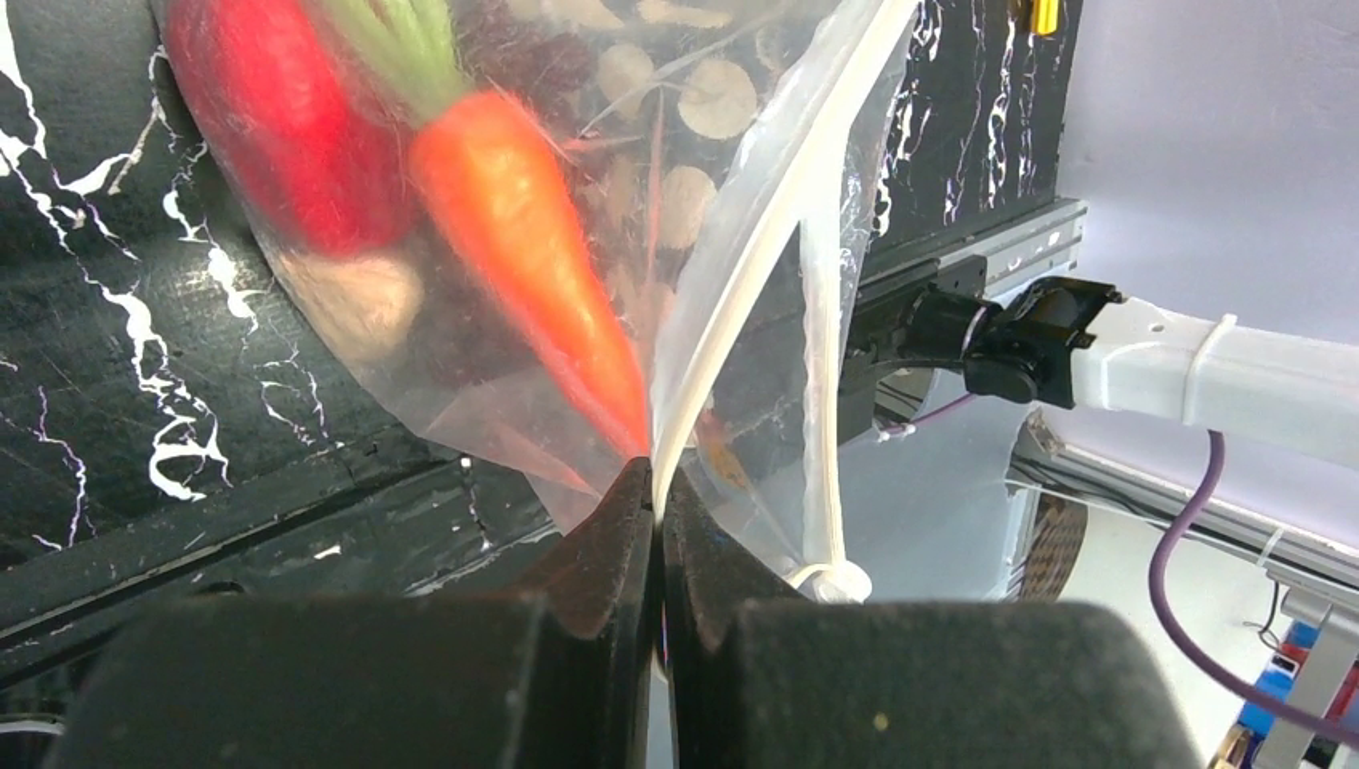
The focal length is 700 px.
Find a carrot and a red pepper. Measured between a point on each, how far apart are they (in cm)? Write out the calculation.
Carrot: at (487, 177), depth: about 20.3 cm
Red pepper: at (308, 156), depth: about 22.2 cm
Difference across the image: about 6.5 cm
Depth difference = 22.2 - 20.3 = 1.9 cm
Distance = sqrt(difference across the image^2 + depth difference^2) = sqrt(6.5^2 + 1.9^2) = 6.8 cm
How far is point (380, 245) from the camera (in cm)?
25.0
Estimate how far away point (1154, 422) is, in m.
0.735
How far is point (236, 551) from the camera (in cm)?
30.3
